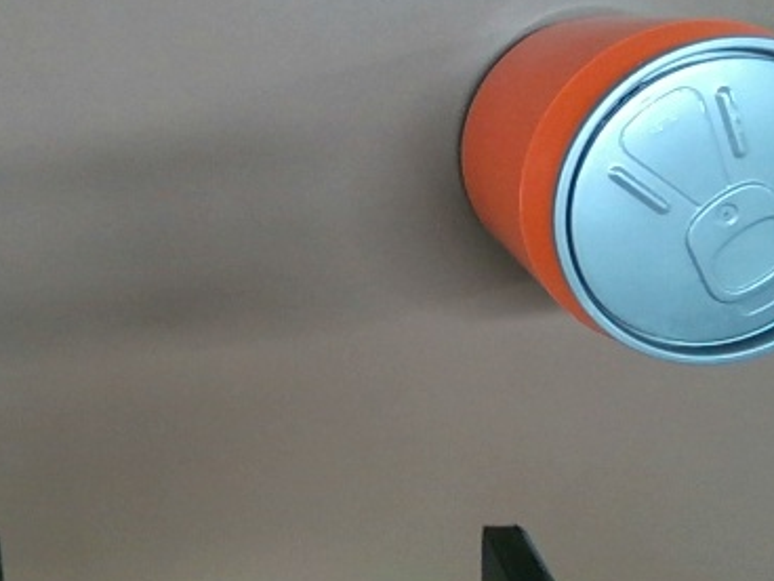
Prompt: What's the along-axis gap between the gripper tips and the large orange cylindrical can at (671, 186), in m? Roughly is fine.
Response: 0.24 meters.

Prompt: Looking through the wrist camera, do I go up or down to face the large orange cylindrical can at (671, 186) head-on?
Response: Up.

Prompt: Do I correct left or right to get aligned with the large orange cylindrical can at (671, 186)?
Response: Right.

